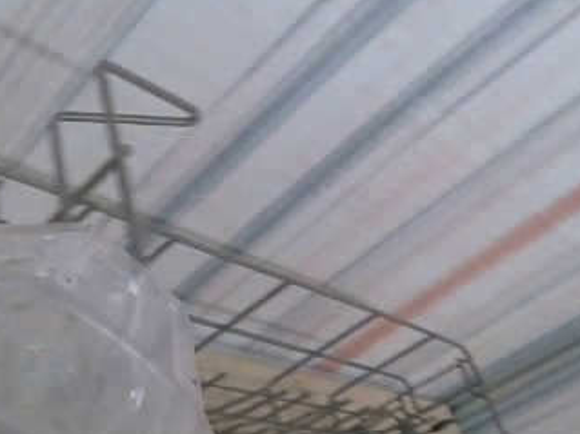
The surface at 44,220 and the surface at 526,49 sit about 14.3 inches from each other.
The surface at 337,37 is at a depth of 18.5 inches.
For the surface at 411,391 versus the surface at 44,220, closer to the camera is the surface at 44,220.
From the viewpoint of this photo, the surface at 2,9 is 14.8 inches away.
Measured in 3D, the distance from the surface at 2,9 to the surface at 235,235 is 10.7 inches.
Relative to the camera, the surface at 526,49 sits at a depth of 21.0 inches.
